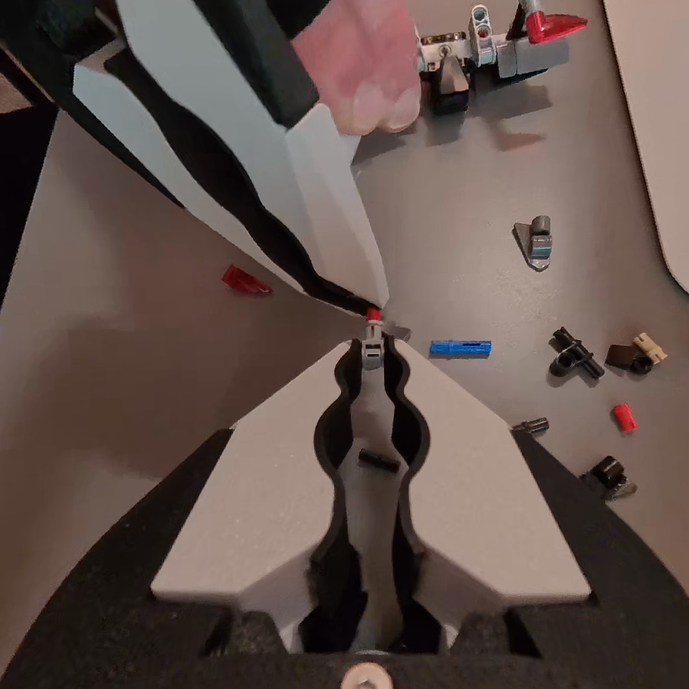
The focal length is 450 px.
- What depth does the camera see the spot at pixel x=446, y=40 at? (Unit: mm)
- ~218 mm
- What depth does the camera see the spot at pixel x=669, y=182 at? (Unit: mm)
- ~187 mm
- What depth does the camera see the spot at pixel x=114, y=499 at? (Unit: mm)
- ~186 mm
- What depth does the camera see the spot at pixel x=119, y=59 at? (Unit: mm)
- ~119 mm
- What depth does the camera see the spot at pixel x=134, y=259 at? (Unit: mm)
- ~232 mm
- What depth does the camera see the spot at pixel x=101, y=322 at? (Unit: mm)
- ~221 mm
